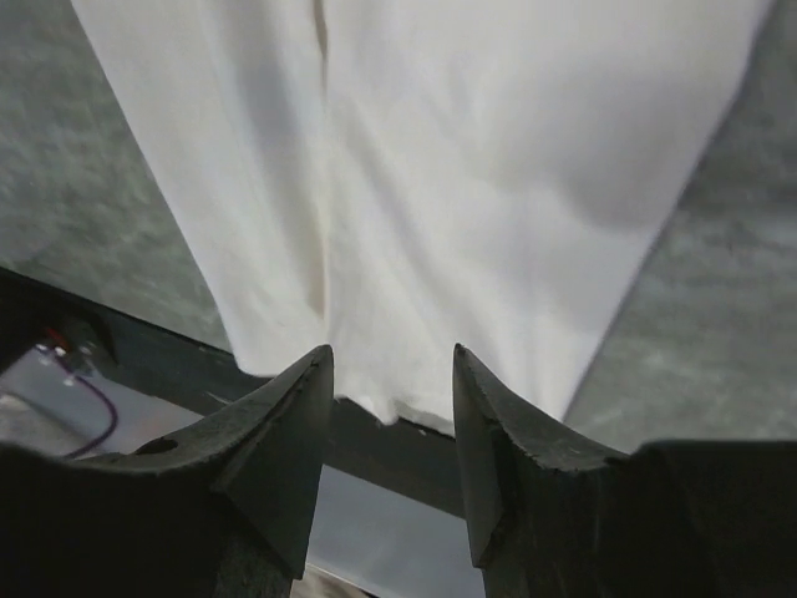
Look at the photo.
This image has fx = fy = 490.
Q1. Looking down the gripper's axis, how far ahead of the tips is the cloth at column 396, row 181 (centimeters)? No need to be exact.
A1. I'd say 9 centimeters.

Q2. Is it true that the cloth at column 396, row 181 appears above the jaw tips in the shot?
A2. Yes.

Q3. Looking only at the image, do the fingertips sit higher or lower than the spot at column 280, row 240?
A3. In the image, the fingertips appear lower than the spot at column 280, row 240.

